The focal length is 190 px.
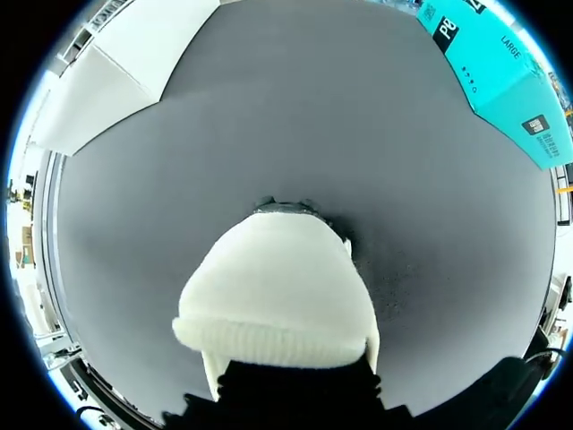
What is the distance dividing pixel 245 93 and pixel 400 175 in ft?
0.525

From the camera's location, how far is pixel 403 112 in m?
0.141

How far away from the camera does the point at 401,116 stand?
14.1cm

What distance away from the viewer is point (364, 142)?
0.463 feet

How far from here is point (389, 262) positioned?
13.9cm

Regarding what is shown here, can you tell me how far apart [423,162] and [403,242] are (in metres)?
0.076

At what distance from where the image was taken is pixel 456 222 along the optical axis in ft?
0.452

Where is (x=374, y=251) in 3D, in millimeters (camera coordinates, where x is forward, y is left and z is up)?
(139, -59, -24)

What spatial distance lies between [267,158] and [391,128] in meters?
0.114

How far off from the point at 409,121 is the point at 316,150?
0.332 feet

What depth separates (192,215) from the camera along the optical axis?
14.3 centimetres

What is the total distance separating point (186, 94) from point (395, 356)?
358 mm

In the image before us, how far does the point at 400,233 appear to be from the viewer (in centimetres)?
13.9

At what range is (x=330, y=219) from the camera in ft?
0.462

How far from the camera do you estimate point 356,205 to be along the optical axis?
14.0 cm

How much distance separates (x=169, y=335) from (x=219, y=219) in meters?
0.151

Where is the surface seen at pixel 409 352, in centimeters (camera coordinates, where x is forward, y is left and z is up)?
(13.6, -11.6, -13.9)

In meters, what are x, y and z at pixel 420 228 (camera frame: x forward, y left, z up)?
(0.139, -0.104, -0.007)
